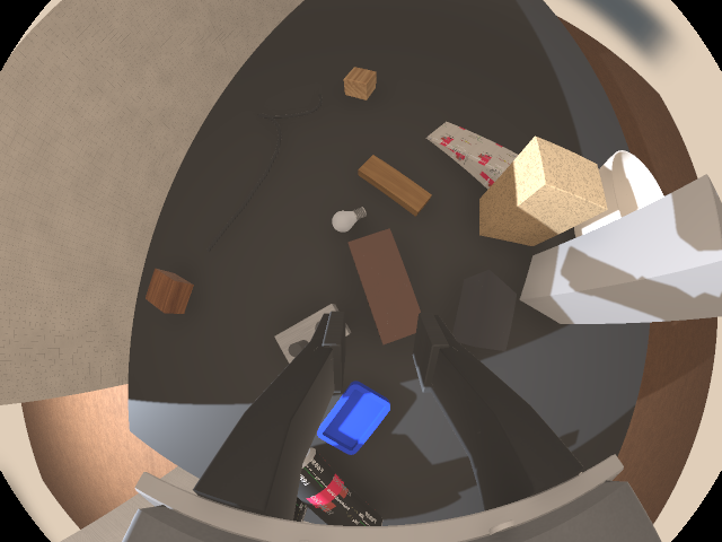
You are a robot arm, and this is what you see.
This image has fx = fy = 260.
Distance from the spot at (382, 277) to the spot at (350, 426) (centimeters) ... 16.4 centimetres
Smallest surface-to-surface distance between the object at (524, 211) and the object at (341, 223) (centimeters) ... 13.4 centimetres
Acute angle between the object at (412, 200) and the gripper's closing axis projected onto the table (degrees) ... 38°
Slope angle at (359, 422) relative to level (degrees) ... 0°
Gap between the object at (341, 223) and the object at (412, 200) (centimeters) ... 3.4 centimetres
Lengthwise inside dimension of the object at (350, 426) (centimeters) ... 6.6 centimetres
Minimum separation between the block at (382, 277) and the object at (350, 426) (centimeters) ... 5.0 centimetres
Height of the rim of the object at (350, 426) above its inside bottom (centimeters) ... 0.8 centimetres
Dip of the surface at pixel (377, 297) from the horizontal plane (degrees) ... 0°
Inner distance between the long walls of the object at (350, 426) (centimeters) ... 3.8 centimetres
